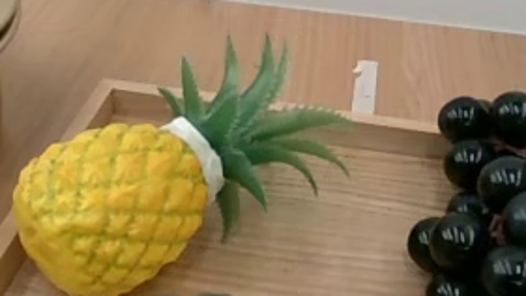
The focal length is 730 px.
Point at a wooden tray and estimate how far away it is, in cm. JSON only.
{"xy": [319, 274], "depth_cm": 28.3}
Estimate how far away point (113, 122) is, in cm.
35.6
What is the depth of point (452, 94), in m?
0.407
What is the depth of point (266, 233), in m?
0.300
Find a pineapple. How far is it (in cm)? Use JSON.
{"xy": [111, 201], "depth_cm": 23.4}
